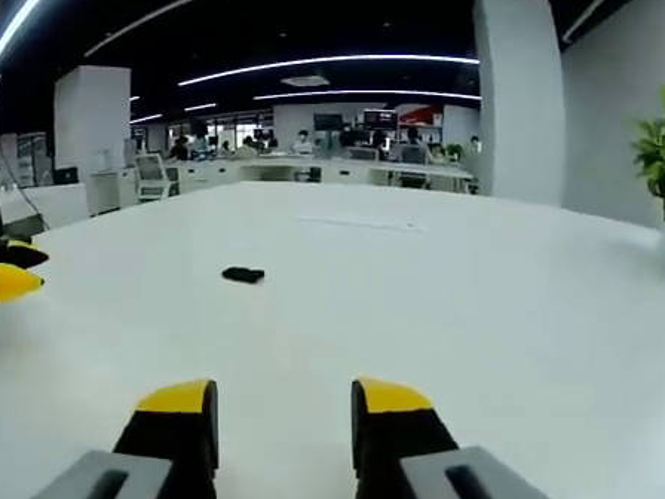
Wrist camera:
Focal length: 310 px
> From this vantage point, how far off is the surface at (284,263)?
0.35 m
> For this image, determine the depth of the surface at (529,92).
1.90 m
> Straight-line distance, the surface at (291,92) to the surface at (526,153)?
4.17 m
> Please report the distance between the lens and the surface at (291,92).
4.99 m
